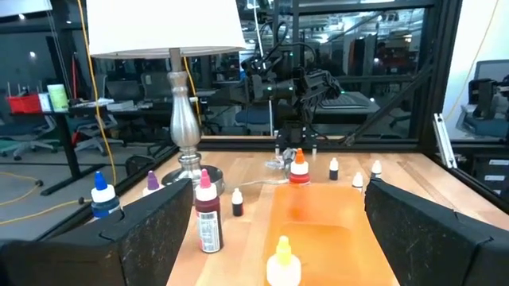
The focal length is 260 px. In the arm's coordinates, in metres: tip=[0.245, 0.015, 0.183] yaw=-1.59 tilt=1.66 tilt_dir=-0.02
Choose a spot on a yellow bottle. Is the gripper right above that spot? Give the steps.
Yellow bottle: at (284, 258)
Where the gripper would land: below the picture
Offset right in the picture ≈ 0.011 m
Offset up in the picture ≈ 0.070 m
Picture right, in the arm's axes = (cos(yaw), sin(yaw)) = (cos(-1.59), sin(-1.59)) = (-0.019, -1.000)
Picture up, in the arm's axes = (-sin(yaw), cos(yaw)) = (1.000, -0.019)
Move = offset right × picture right + offset up × picture up = 0.011 × (-0.019, -1.000) + 0.070 × (1.000, -0.019) = (0.070, -0.012) m
Target = tip + move = (0.245, 0.015) + (0.070, -0.012) = (0.315, 0.003) m
Distance to move = √(0.070² + (-0.012)²) = 0.071 m
Lined up (within 0.02 m)? 0.071 ≥ 0.02, so no
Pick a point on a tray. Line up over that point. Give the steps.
Tray: at (322, 222)
Where the gripper would land: below the picture
Offset right in the picture ≈ 0.093 m
Offset up in the picture ≈ 0.265 m
Picture right, in the arm's axes = (cos(yaw), sin(yaw)) = (cos(-1.59), sin(-1.59)) = (-0.019, -1.000)
Picture up, in the arm's axes = (-sin(yaw), cos(yaw)) = (1.000, -0.019)
Move = offset right × picture right + offset up × picture up = 0.093 × (-0.019, -1.000) + 0.265 × (1.000, -0.019) = (0.263, -0.098) m
Target = tip + move = (0.245, 0.015) + (0.263, -0.098) = (0.508, -0.083) m
Distance to move = √(0.263² + (-0.098)²) = 0.281 m
Lined up before moving (within 0.02 m)? 0.281 ≥ 0.02, so no
